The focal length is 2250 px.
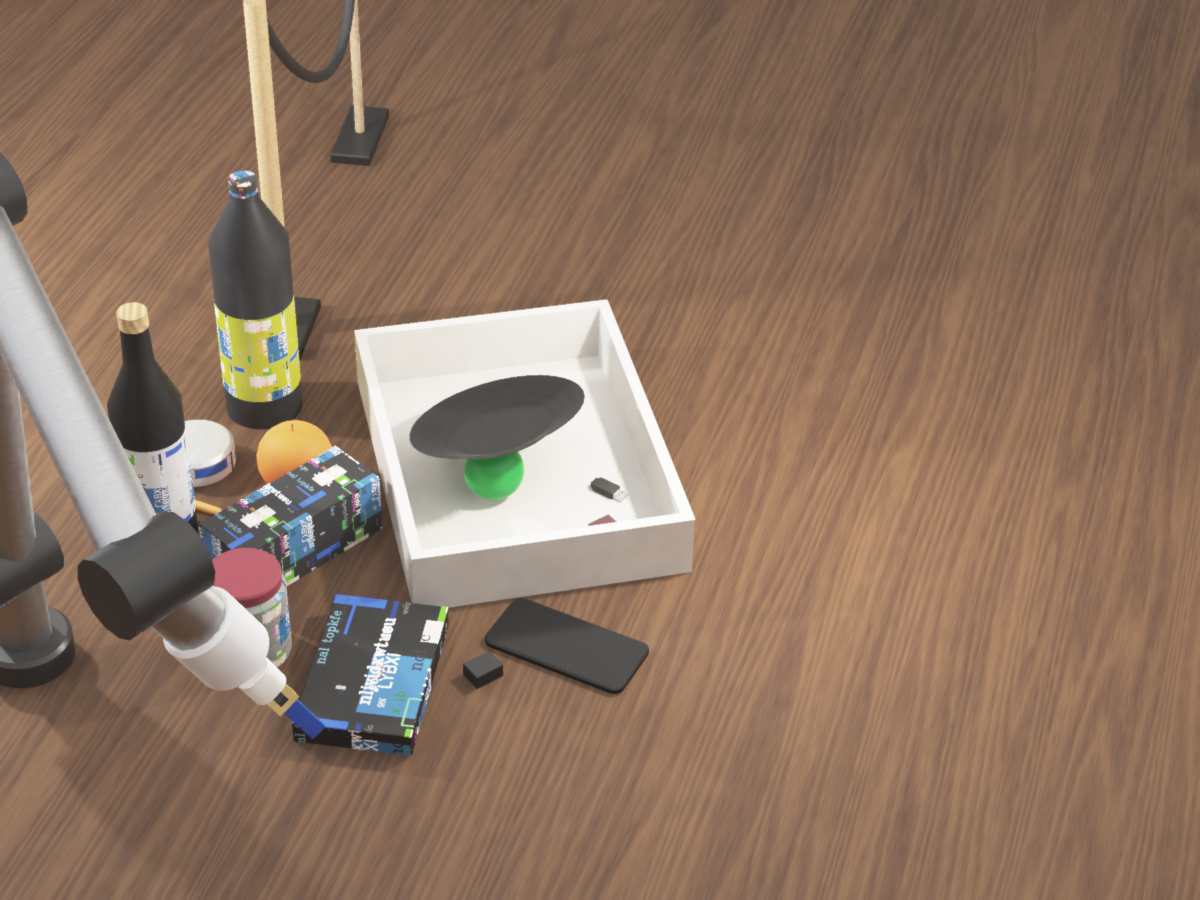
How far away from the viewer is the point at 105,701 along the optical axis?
2.239 m

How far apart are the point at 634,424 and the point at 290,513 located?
417 mm

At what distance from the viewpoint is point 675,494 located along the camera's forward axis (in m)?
2.384

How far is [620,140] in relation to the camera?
3.066m

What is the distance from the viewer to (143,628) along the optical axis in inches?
66.91

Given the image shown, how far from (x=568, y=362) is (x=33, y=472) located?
24.85 inches

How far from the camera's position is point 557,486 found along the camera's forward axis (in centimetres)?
250.1

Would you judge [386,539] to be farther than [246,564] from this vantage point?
Yes

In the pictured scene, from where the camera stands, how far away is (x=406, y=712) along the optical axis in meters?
2.198

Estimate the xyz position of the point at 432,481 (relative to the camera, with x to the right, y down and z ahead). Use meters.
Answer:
(-0.187, 0.035, 2.503)

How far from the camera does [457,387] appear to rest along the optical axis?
2634 mm

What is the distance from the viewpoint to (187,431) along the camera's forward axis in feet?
8.241

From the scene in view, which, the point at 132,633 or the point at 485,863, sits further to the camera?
the point at 485,863

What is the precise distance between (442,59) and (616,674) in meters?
1.261

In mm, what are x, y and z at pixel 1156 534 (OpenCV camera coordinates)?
(610, 93, 2462)

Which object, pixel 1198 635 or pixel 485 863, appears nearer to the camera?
pixel 485 863

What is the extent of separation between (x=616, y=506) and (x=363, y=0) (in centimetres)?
120.2

